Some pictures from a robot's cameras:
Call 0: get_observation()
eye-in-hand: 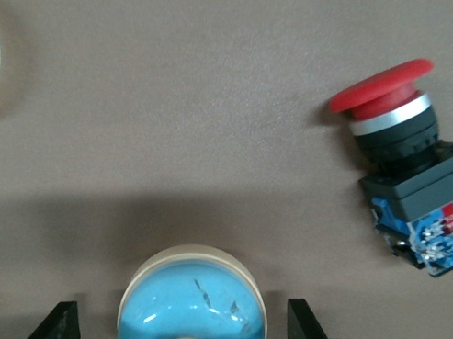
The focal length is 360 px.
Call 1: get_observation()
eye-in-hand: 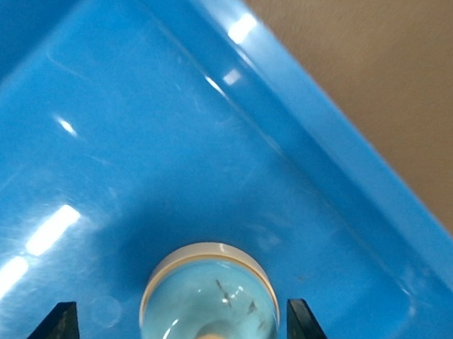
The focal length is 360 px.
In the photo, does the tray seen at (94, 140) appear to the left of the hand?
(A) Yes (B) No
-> (A)
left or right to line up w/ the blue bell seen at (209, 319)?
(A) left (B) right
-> (B)
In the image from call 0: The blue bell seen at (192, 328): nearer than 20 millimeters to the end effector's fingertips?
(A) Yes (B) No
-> (B)
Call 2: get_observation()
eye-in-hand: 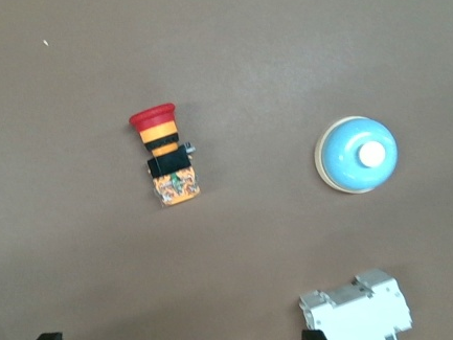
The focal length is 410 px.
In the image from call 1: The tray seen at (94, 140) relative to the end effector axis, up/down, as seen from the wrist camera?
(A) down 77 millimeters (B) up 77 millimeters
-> (B)
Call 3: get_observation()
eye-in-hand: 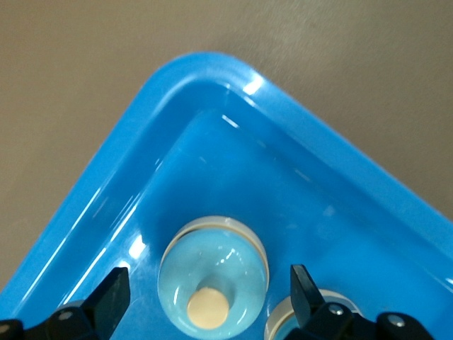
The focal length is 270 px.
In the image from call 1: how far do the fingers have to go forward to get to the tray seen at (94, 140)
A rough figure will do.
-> 10 millimeters
